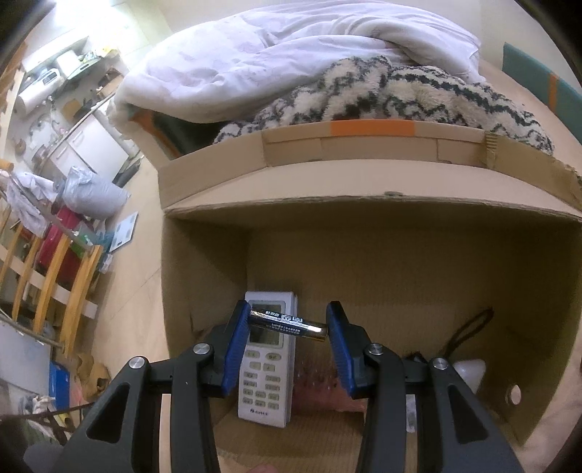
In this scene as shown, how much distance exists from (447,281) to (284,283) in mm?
146

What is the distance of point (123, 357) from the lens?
25.9cm

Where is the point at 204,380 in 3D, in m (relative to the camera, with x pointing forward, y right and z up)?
(0.061, -0.028, -0.046)

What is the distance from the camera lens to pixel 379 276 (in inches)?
6.91

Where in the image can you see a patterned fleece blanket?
(418, 98)

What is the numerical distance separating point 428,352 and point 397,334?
3.5 centimetres

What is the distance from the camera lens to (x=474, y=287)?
0.463 feet

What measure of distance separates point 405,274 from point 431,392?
0.421ft

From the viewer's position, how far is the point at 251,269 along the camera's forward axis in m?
0.214

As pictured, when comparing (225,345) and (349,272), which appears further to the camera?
(349,272)

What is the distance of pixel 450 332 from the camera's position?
0.142 m

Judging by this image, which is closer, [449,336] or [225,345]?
[225,345]

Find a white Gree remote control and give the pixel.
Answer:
(267, 378)

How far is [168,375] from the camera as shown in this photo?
0.061m

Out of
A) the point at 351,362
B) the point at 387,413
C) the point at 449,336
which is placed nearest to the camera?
the point at 387,413

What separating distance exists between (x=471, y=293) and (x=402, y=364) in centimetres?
14.1

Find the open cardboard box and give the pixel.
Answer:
(204,277)

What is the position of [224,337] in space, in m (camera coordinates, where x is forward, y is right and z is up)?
(0.083, -0.026, -0.038)

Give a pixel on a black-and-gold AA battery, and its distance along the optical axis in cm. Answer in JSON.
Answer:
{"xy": [289, 325], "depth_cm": 11.0}

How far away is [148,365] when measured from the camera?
0.061 metres

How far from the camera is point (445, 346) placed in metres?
0.141

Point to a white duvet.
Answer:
[291, 58]
